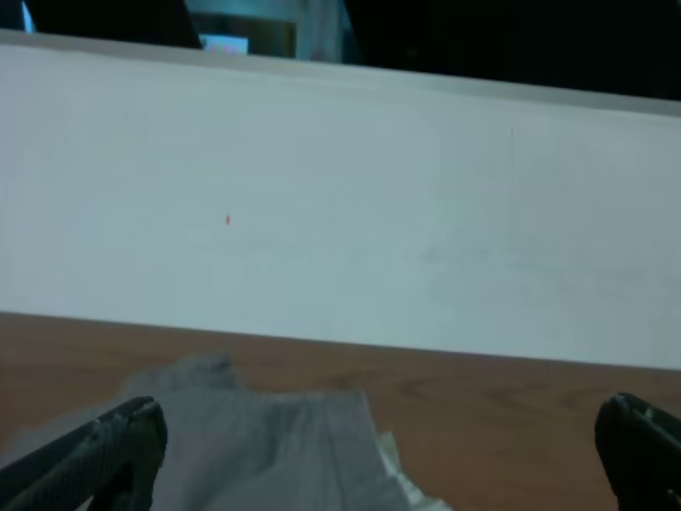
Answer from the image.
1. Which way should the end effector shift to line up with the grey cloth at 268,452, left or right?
left
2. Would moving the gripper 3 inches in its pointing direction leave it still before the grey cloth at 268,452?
yes
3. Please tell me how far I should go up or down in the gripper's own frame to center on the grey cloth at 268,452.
8.7 inches down
